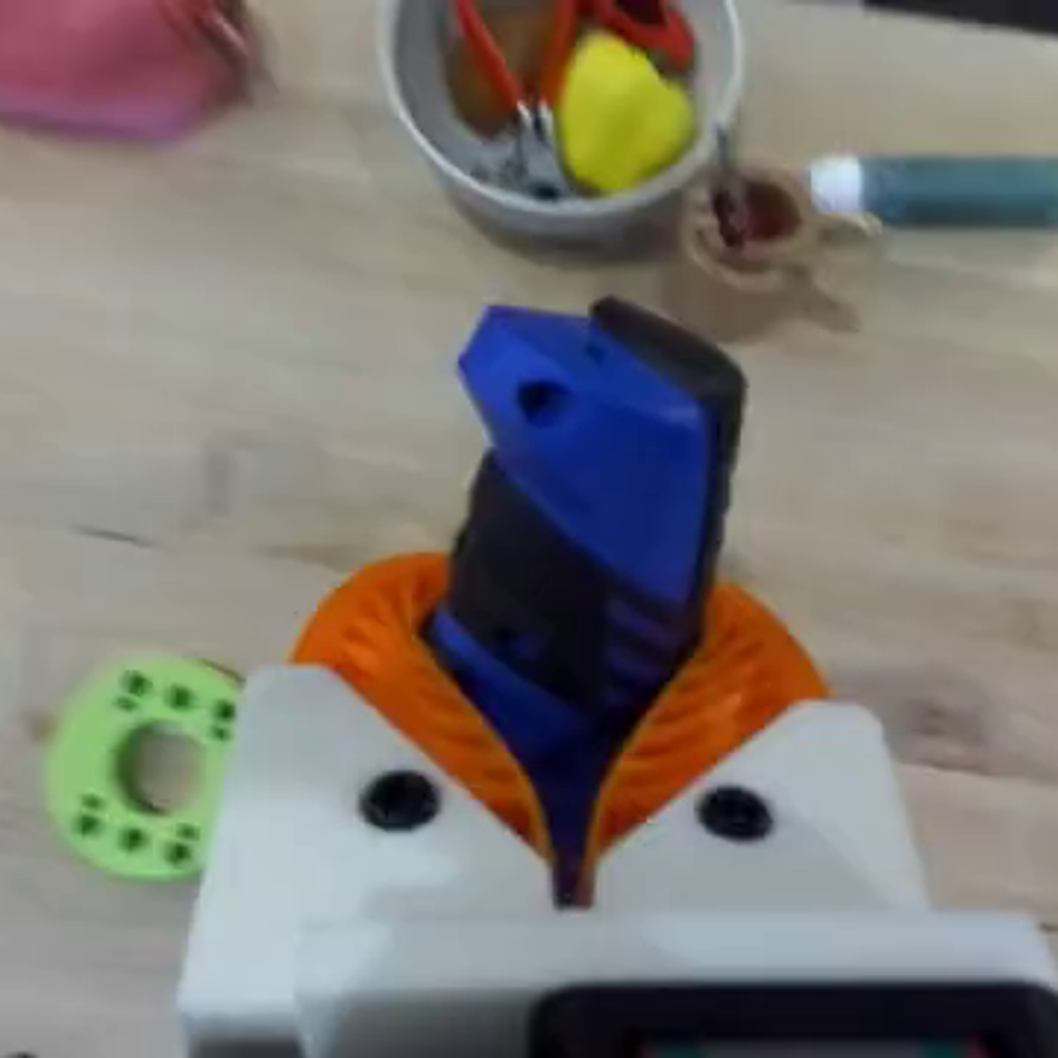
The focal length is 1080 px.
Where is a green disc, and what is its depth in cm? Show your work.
Pixel: (154, 695)
Endpoints: (113, 871), (156, 655)
Size in pixels = sqrt((156 - 113)^2 + (871 - 655)^2) = 220 px
Real size ≈ 8.5 cm
Depth = focal length * real size / size in pixels = 1080 * 8.5 / 220 = 41.7 cm
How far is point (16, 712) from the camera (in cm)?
45.4
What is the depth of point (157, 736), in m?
0.452
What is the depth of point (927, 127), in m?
0.528
